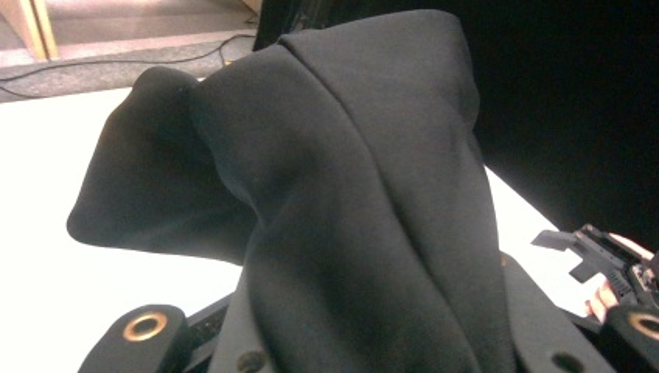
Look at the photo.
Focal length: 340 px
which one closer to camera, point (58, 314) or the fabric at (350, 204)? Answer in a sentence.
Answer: The nearer to the camera, of point (58, 314) and the fabric at (350, 204), is the fabric at (350, 204).
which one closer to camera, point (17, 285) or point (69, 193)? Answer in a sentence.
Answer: The nearer to the camera, of point (17, 285) and point (69, 193), is point (17, 285).
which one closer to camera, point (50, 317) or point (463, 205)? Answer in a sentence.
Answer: The nearer to the camera, of point (50, 317) and point (463, 205), is point (463, 205).
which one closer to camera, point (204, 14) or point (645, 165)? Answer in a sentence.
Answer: The nearer to the camera, of point (204, 14) and point (645, 165), is point (645, 165).
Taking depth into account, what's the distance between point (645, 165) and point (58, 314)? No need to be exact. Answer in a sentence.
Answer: The actual distance between point (645, 165) and point (58, 314) is close to 788 mm.
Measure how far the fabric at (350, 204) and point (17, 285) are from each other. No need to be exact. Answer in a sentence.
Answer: Point (17, 285) lies at a distance from the fabric at (350, 204) of about 299 mm.
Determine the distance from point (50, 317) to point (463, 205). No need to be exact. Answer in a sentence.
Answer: From point (50, 317) to point (463, 205) it is 295 mm.
